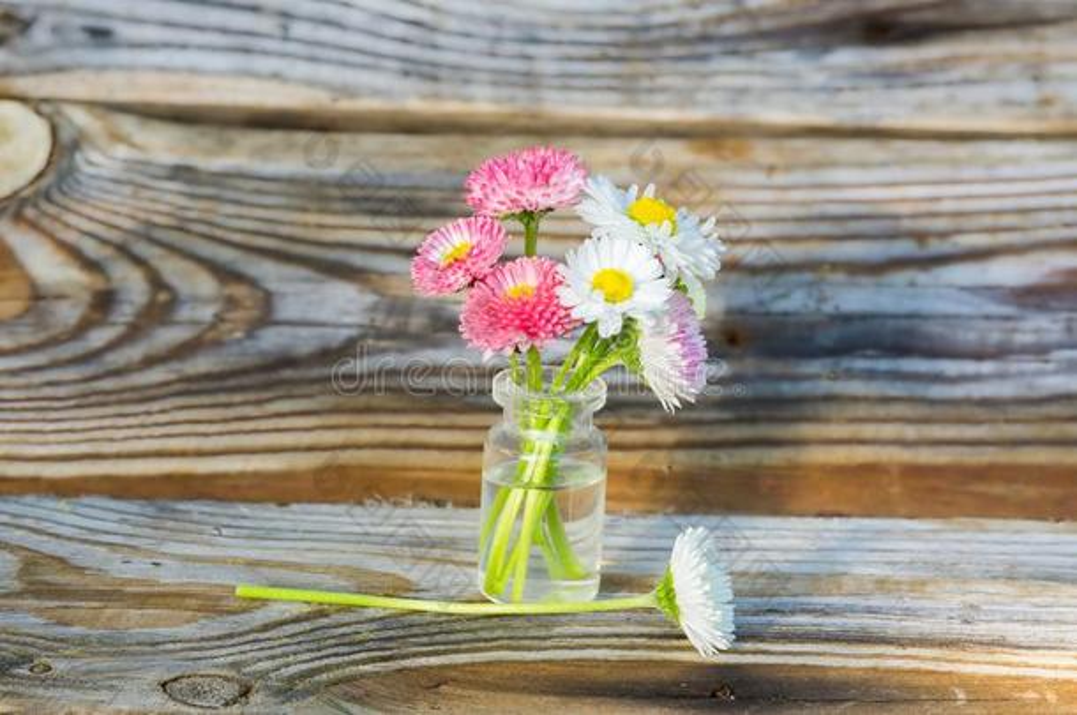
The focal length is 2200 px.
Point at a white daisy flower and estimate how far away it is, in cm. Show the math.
Pixel: (655, 232)
Edge pixels: (587, 186), (717, 270)
Size in the image = √((717 − 587)² + (270 − 186)²) = 155 px
Actual size ≈ 3.4 cm
Depth = focal length × actual size / size in the image = 2200 × 3.4 / 155 = 48.3 cm
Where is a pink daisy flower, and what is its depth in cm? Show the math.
Pixel: (525, 182)
Edge pixels: (465, 191), (585, 172)
Size in the image = √((585 − 465)² + (191 − 172)²) = 121 px
Actual size ≈ 2.7 cm
Depth = focal length × actual size / size in the image = 2200 × 2.7 / 121 = 49.1 cm
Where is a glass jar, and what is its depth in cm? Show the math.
Pixel: (542, 495)
Edge pixels: (535, 601), (549, 369)
Size in the image = √((549 − 535)² + (601 − 369)²) = 232 px
Actual size ≈ 5.4 cm
Depth = focal length × actual size / size in the image = 2200 × 5.4 / 232 = 51.2 cm
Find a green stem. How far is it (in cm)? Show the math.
Pixel: (444, 602)
Edge pixels: (235, 592), (655, 606)
Size in the image = √((655 − 235)² + (606 − 592)²) = 420 px
Actual size ≈ 9.8 cm
Depth = focal length × actual size / size in the image = 2200 × 9.8 / 420 = 51.3 cm
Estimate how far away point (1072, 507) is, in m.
0.615
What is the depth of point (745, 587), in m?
0.541
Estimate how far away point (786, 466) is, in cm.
61.4
